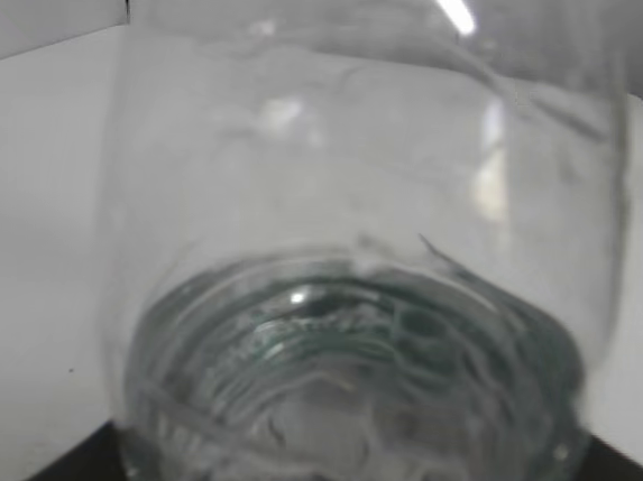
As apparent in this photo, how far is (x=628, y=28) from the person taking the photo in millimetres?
583

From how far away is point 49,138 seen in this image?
13.39 inches

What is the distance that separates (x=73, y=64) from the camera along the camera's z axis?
0.49 meters

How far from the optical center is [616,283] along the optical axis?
292 mm

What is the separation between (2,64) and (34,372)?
15.73 inches

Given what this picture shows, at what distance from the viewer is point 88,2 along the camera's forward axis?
570mm

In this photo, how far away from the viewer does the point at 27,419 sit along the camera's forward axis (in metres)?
0.15

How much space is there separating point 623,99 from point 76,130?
507mm

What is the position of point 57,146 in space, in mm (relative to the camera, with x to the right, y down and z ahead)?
(-157, -56, 331)

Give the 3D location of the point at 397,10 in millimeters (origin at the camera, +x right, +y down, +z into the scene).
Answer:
(86, -258, 614)

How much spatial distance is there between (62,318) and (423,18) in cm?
54.2

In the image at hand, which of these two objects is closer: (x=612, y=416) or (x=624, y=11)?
(x=612, y=416)

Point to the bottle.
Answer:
(356, 255)

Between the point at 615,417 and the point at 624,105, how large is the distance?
0.42 meters

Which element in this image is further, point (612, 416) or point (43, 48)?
point (43, 48)

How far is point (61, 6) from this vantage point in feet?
1.76

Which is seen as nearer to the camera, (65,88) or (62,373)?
(62,373)

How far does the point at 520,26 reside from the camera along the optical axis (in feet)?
1.98
